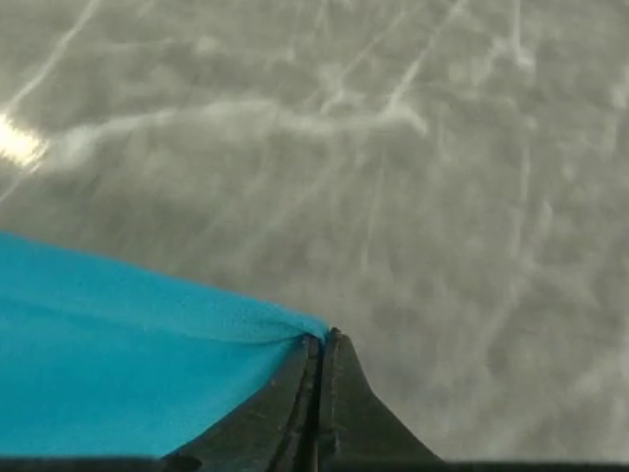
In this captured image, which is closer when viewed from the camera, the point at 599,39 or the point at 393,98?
the point at 393,98

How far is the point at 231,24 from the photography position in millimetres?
272

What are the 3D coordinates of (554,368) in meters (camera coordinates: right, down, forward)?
(0.120, 0.066, 0.307)

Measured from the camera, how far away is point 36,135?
25.4 centimetres

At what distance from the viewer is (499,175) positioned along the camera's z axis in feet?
0.986

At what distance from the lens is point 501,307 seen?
30.0 cm

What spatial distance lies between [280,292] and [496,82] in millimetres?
143

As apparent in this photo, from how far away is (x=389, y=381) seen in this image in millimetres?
287

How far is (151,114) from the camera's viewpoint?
264 mm

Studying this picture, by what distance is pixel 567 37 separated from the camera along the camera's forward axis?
309 millimetres

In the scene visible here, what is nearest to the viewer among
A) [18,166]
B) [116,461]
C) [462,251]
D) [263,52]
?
[116,461]

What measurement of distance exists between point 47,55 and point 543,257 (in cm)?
23.7

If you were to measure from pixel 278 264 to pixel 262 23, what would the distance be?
0.337 ft

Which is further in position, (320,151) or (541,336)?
(541,336)

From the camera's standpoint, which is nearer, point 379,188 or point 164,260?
point 164,260

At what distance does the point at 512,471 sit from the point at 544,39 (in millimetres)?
311

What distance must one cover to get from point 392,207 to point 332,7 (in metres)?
0.092

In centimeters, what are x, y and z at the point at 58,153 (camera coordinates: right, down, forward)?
(-10.1, -3.2, 25.6)

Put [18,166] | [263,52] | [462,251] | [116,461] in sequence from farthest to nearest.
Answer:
[462,251] → [263,52] → [18,166] → [116,461]

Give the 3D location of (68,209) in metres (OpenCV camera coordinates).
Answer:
(-0.098, -0.010, 0.256)

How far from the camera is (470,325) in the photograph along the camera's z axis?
0.297 metres

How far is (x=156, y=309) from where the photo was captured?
0.210 meters
